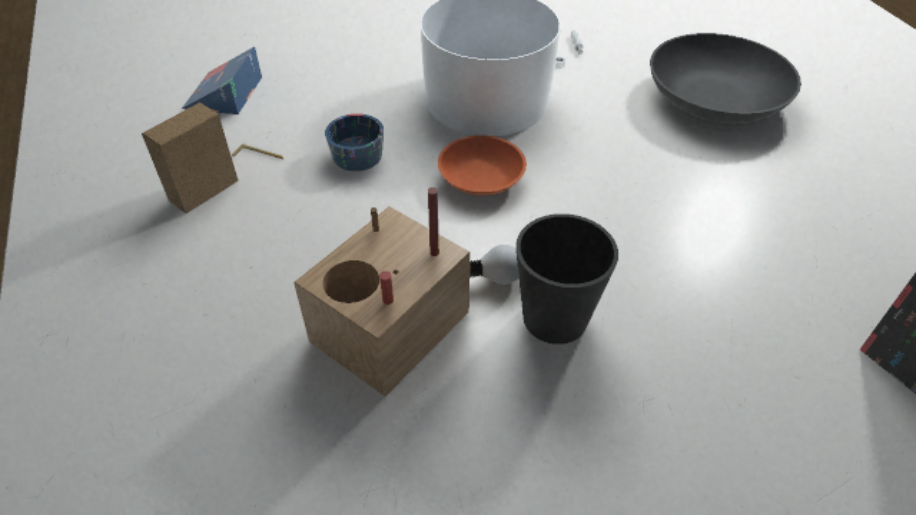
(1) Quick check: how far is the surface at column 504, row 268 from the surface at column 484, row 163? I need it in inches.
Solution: 6.0 inches
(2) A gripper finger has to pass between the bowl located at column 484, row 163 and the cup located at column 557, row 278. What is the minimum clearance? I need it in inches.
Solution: 4.0 inches
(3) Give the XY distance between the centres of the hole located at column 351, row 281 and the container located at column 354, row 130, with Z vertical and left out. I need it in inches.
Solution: 8.6 inches
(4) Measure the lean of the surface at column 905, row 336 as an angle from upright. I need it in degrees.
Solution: 0 deg
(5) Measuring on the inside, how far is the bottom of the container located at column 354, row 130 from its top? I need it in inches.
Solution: 0.9 inches
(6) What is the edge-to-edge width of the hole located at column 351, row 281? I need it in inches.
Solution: 1.5 inches
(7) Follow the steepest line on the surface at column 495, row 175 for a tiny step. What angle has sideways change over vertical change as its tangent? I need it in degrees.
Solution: 89 deg
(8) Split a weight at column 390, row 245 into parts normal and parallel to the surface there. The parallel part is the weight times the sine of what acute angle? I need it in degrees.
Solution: 0 deg
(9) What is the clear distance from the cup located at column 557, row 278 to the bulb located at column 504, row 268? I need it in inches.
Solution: 0.5 inches
